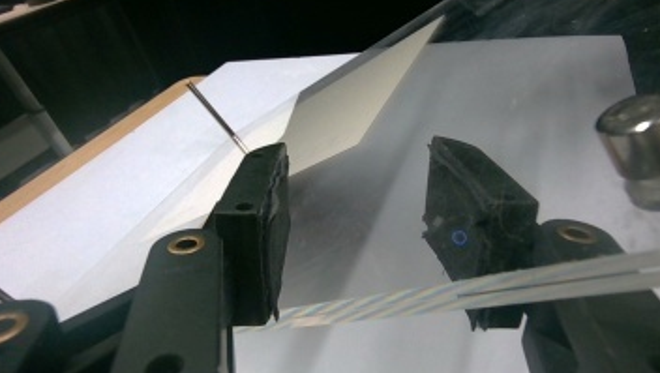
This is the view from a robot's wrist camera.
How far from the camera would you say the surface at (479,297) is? The depth at the surface at (479,297) is 0.07 meters.
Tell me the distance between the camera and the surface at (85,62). Along the camera's viewing axis, the surface at (85,62) is 1.99 meters out.
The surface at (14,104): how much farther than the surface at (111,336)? The front-to-back separation from the surface at (111,336) back to the surface at (14,104) is 1.59 meters.
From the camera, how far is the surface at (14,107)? The surface at (14,107) lies at roughly 1.66 meters from the camera.
